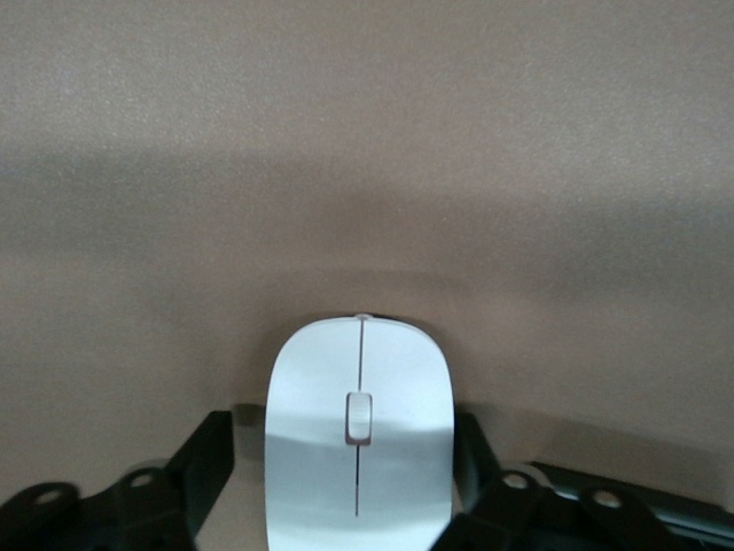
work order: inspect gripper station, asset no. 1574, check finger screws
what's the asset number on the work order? the asset number is 1574.
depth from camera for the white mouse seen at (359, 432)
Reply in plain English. It's about 129 mm away.
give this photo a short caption computer mouse between gripper fingers
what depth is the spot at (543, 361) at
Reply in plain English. That's 143 mm.
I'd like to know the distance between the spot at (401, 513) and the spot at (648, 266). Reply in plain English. Just about 106 mm.
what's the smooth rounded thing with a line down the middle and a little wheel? it's a computer mouse.
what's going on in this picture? a white computer mouse sits on a plain brownish-grey surface, with black gripper fingers on either side of it.
